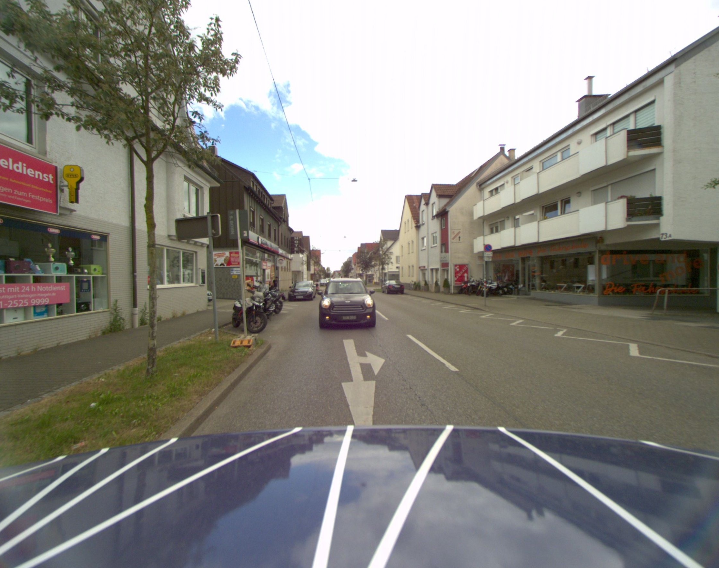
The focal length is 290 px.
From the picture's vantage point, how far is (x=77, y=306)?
7025 mm

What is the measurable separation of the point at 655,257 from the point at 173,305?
70.7 feet

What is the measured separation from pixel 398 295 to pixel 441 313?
13.7 m

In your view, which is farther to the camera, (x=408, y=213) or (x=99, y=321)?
(x=408, y=213)

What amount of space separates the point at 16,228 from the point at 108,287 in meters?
2.59

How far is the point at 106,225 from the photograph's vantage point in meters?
7.58

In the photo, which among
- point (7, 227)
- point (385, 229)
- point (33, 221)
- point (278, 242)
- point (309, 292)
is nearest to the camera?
point (7, 227)

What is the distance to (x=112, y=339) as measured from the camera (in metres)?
7.56

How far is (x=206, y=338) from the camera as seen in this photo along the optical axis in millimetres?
8030

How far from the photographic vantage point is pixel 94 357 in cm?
599

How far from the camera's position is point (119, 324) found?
785 centimetres

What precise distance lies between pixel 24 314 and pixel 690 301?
79.2 ft

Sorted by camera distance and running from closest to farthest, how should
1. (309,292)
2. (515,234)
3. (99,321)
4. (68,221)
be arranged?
(68,221) → (99,321) → (515,234) → (309,292)

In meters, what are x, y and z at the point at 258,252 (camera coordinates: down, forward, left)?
(-2.61, 23.85, 8.41)

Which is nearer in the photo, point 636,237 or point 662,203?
point 662,203

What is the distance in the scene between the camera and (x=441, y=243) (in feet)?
90.5

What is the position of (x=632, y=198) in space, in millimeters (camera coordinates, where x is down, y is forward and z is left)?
(-3609, 12692, -11484)

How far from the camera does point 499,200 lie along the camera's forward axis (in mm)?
20590

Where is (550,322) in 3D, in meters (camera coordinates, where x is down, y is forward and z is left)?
(1.38, 10.88, -6.89)

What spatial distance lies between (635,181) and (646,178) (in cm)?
42

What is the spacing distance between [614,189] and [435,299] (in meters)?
11.5

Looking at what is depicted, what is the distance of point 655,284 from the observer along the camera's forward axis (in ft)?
48.8

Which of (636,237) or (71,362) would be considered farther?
(636,237)
